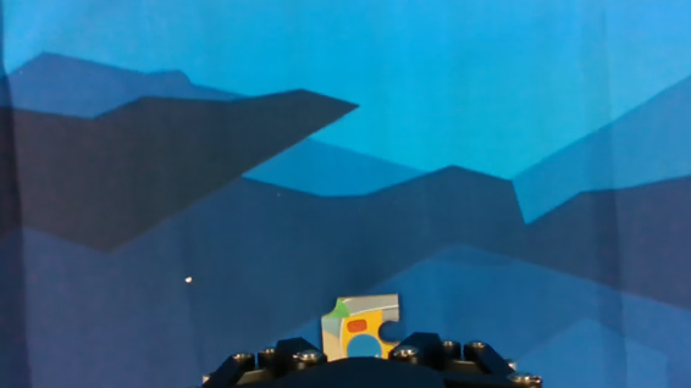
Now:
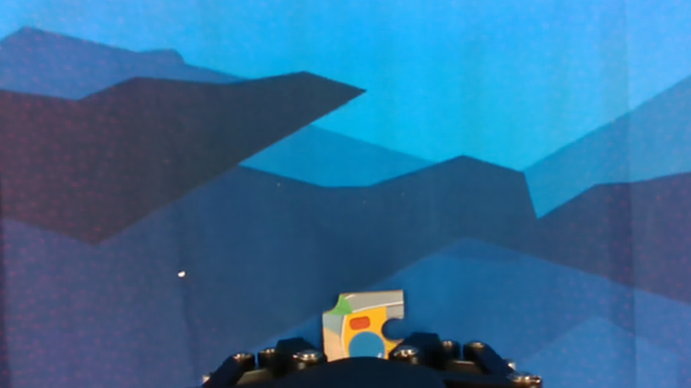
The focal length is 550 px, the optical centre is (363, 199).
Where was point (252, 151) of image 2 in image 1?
[253, 164]
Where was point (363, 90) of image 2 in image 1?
[356, 105]
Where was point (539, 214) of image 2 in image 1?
[527, 220]
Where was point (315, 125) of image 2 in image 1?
[312, 138]
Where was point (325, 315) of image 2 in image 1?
[324, 318]
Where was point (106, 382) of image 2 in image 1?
[118, 383]
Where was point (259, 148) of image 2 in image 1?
[259, 160]
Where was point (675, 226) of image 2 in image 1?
[660, 231]
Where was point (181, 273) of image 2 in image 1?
[188, 279]
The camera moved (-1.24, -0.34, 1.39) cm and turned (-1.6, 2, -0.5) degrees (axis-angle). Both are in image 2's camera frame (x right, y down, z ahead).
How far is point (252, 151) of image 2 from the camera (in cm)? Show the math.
In image 1: (253, 164)
Lens distortion: small
Without the rotation = (253, 164) rotated by (1.6, -2, 0.5) degrees = (233, 147)
Disparity in x = 233 - 252 = -19 px
Pixels from centre = 233 - 363 = -130 px
Depth = (focal length * move right - pixels from centre * move ahead) / disparity = (550 * (-1.24) - (-130) * 1.39) / (-19) = (-682 - (-180.7)) / (-19) = -501.3 / (-19) = 26.4 cm
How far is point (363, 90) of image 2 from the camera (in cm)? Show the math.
In image 1: (356, 105)
Lens distortion: small
Without the rotation = (356, 105) rotated by (1.6, -2, 0.5) degrees = (338, 89)
Disparity in x = 338 - 363 = -25 px
Pixels from centre = 338 - 363 = -25 px
Depth = (focal length * move right - pixels from centre * move ahead) / disparity = (550 * (-1.24) - (-25) * 1.39) / (-25) = (-682 - (-34.75)) / (-25) = -647.25 / (-25) = 25.9 cm
